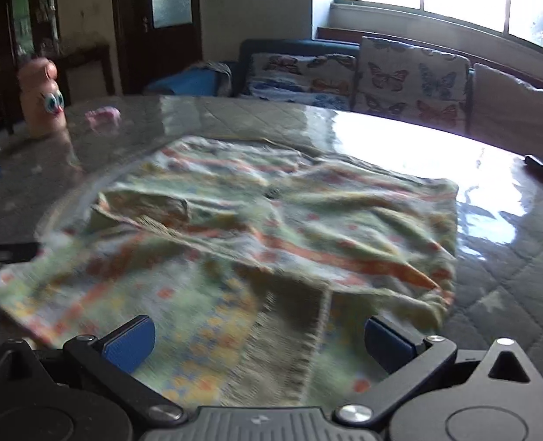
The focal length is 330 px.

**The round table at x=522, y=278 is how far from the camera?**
It's 8.2 in away.

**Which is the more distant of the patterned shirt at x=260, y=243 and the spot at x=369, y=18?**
Probably the spot at x=369, y=18.

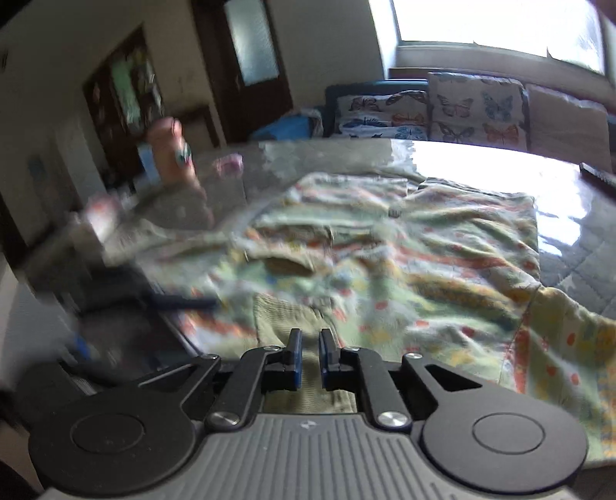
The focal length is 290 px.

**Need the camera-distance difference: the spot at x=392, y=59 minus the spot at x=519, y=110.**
25.8 in farther.

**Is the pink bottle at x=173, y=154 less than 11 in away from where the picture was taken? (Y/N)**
N.

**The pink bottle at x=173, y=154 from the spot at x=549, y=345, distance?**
approx 27.0 in

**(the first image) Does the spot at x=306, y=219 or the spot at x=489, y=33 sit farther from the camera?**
The spot at x=489, y=33, by depth.

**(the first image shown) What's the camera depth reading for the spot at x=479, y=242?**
Approximately 9.7 in.

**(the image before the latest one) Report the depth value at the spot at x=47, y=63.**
Looks like 17.6 in.

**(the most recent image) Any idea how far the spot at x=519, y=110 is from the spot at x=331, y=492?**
They're about 74.2 in apart.

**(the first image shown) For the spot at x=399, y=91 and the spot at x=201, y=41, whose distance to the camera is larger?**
The spot at x=201, y=41 is further away.

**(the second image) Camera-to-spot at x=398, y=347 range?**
Its depth is about 7.0 in.

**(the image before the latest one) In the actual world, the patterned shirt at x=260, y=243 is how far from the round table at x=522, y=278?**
I'd say 8.7 in.

